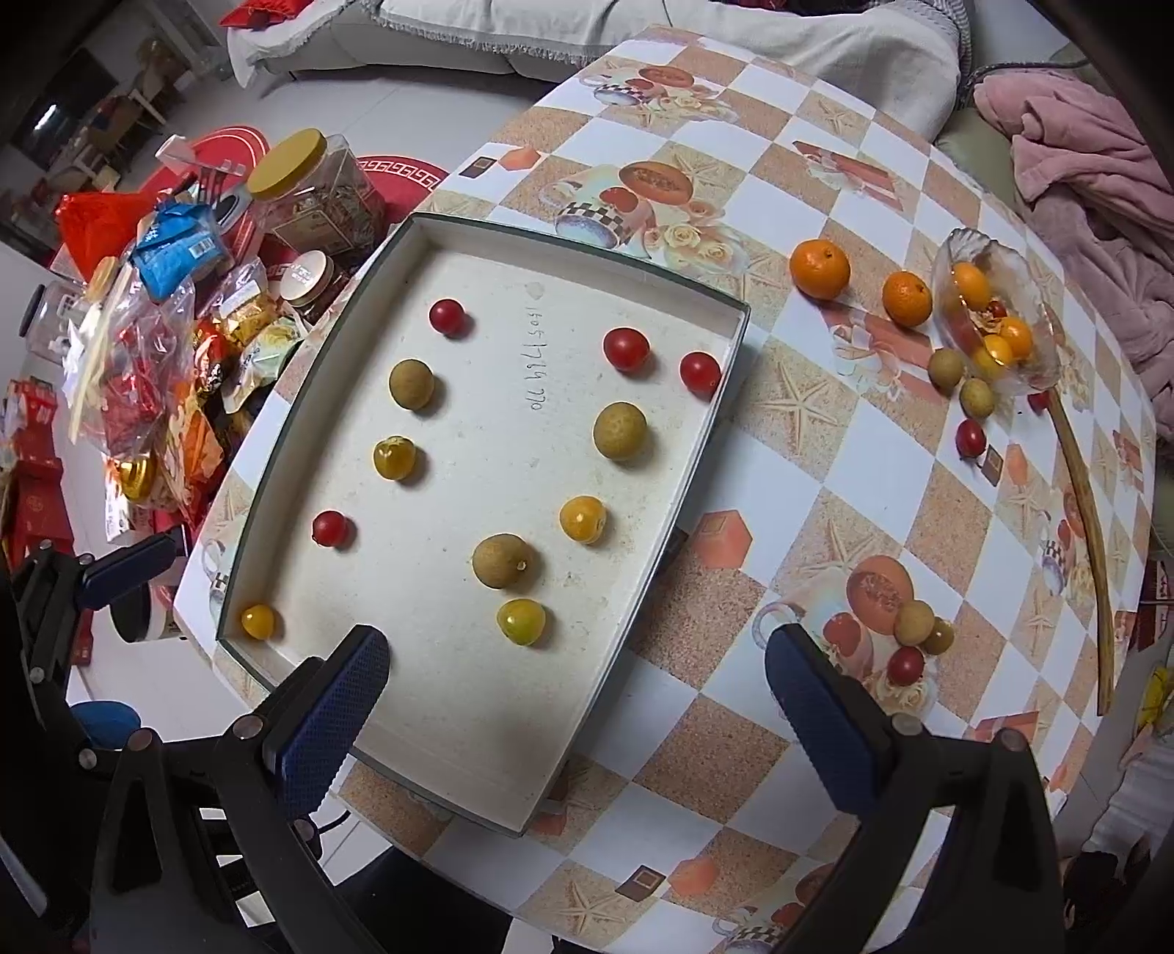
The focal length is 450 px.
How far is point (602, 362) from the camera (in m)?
0.23
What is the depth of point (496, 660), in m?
0.22
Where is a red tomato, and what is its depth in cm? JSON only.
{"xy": [446, 316], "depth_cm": 22.9}
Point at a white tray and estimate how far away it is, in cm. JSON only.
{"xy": [475, 720], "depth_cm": 21.4}
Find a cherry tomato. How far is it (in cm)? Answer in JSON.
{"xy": [625, 346], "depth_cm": 21.5}
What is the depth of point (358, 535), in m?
0.23
